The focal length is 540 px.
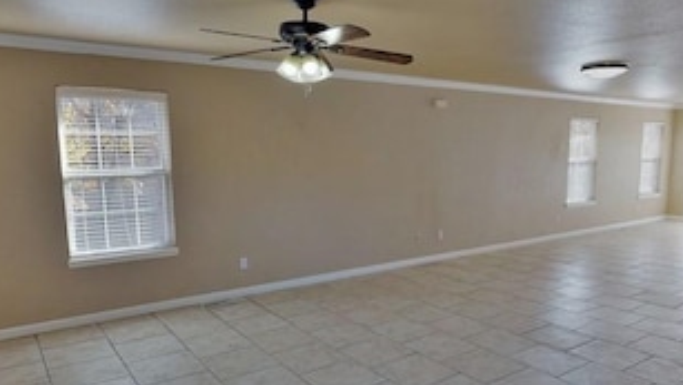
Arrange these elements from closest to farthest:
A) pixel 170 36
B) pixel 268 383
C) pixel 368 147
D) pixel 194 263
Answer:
pixel 268 383 → pixel 170 36 → pixel 194 263 → pixel 368 147

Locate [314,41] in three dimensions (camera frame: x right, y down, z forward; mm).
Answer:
(-125, -830, 3050)

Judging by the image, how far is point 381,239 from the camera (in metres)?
6.39

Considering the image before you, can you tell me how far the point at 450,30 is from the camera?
3.90 metres

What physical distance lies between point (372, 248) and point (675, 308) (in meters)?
3.21

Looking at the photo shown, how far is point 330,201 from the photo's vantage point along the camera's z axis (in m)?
5.95

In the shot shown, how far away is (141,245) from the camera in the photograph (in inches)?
197

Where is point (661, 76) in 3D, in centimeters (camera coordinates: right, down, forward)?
(379, -135, 604)

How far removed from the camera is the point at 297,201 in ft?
18.8

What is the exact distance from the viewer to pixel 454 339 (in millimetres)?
4120

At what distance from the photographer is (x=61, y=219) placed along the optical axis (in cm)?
462

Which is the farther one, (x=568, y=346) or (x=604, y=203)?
(x=604, y=203)

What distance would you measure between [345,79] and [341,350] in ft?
10.2

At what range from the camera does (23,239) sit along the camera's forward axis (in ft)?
14.7

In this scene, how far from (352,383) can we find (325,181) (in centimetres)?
285

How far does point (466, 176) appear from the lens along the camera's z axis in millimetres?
7124

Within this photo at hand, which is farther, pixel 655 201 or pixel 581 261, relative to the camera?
pixel 655 201

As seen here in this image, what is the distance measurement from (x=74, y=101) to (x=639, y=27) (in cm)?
439

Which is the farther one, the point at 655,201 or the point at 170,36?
the point at 655,201

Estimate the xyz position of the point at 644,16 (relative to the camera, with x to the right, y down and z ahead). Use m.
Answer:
(1.98, -1.14, 3.38)

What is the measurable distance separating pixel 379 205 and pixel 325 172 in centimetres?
85

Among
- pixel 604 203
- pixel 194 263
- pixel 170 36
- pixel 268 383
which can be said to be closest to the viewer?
pixel 268 383

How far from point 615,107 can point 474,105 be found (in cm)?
345
